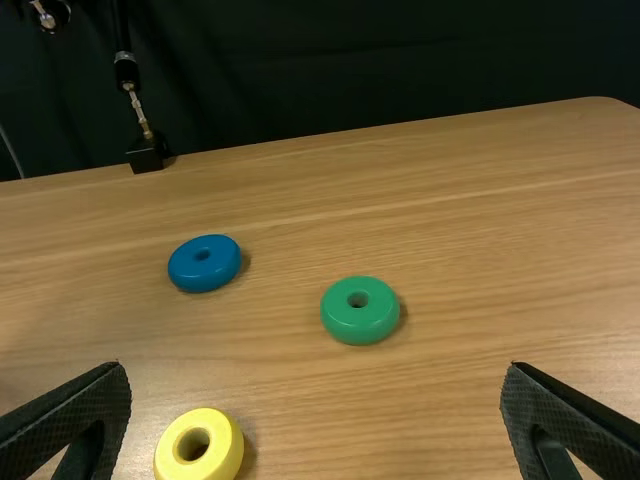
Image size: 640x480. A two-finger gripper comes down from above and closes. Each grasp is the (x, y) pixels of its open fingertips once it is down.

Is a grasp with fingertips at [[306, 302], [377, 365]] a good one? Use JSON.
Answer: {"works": false, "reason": "slips"}

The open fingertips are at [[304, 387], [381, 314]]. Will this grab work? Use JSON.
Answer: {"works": false, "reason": "finger_hits_object"}

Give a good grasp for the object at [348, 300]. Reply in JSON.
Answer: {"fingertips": [[307, 319], [413, 312]]}

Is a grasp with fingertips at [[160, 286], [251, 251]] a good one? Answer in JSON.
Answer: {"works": true}

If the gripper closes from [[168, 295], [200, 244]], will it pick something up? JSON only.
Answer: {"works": true}

